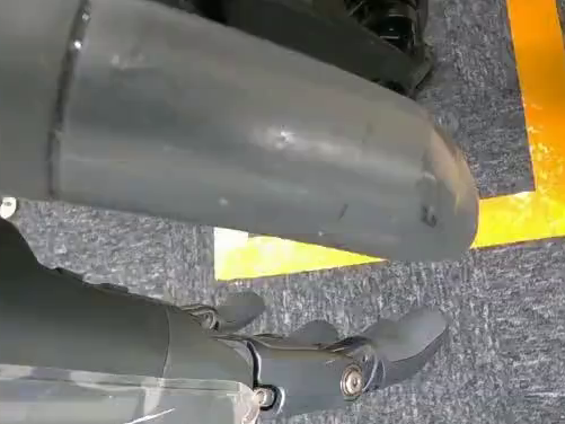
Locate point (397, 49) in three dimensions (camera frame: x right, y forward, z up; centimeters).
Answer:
(6.8, 28.2, 9.7)

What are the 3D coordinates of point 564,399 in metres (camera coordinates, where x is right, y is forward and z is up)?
(0.339, 0.564, -0.226)

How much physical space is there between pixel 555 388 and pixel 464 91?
42.0 cm

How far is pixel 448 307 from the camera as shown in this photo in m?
0.648

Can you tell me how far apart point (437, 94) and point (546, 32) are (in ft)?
0.576

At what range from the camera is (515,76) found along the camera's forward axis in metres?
0.675

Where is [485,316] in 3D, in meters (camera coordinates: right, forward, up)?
(0.267, 0.624, -0.137)

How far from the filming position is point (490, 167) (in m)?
0.662

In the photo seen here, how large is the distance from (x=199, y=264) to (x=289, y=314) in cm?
18.6

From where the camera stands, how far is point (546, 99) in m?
0.649

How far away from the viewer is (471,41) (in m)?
0.716

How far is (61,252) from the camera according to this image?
966 millimetres

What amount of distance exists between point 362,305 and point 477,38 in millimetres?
436

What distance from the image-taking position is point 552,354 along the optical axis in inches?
22.87

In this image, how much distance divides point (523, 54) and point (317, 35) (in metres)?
0.563

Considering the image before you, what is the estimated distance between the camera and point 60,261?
96.0cm

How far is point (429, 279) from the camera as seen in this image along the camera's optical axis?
2.188 ft

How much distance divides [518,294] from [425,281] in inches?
4.74
